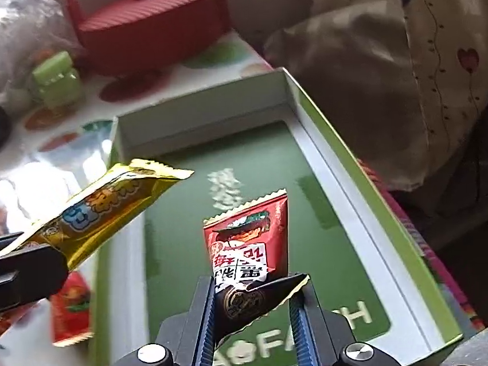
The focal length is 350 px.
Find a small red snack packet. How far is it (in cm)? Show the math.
Pixel: (249, 240)
Edge pixels: (212, 270), (288, 263)
Size in the image = sqrt((288 - 212)**2 + (270 - 263)**2) = 76 px
Real size ~ 2.5 cm
Depth = focal length * real size / size in the image = 350 * 2.5 / 76 = 11.5 cm
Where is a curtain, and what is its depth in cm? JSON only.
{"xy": [412, 4], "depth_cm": 44.5}
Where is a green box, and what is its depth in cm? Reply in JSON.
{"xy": [309, 257], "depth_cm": 18.6}
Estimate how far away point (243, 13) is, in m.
0.625
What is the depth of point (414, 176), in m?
0.509
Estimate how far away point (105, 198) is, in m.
0.134
